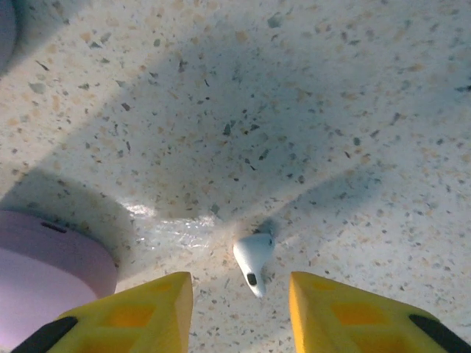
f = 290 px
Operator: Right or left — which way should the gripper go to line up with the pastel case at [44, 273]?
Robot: Left.
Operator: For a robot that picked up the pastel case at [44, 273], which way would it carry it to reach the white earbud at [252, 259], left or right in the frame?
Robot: Right.
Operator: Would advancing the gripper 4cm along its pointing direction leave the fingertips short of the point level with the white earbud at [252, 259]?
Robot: Nope.
